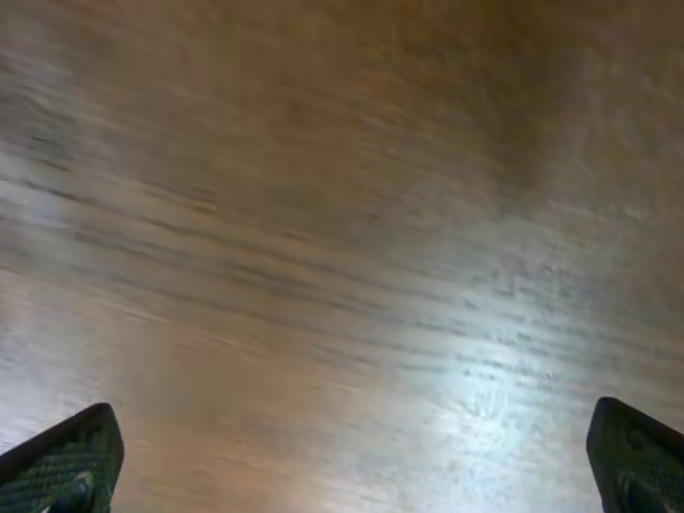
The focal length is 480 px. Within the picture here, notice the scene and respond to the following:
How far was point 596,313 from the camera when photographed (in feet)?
0.406

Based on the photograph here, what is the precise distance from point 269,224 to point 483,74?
0.059m

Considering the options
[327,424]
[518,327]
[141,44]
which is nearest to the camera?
[141,44]

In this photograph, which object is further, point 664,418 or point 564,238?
point 664,418

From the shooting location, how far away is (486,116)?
10.1cm

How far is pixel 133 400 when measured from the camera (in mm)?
154

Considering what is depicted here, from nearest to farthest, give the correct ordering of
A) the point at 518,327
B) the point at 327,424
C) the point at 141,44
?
the point at 141,44 → the point at 518,327 → the point at 327,424

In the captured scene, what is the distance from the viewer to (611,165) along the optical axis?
0.104 meters

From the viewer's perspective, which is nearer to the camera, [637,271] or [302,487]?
[637,271]

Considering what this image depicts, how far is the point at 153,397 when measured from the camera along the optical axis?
0.153 m

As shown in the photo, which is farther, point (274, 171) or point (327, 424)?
point (327, 424)

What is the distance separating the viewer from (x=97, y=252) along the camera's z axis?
127 millimetres

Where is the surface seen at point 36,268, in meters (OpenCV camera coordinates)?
(-0.082, 0.003, 0.131)

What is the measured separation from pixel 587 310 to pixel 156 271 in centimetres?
11.5

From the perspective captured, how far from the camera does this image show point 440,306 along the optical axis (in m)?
0.127

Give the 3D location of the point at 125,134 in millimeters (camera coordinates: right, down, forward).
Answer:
(-49, -28, 110)

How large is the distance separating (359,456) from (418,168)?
4.00 inches

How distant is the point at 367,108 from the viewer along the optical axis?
0.103 metres

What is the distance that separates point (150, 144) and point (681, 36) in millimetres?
114

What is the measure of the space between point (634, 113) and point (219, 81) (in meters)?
0.088

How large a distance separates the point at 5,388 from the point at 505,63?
0.174m

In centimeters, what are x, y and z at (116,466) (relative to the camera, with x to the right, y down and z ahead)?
(-4.5, 4.2, 9.7)

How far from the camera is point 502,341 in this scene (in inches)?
5.15
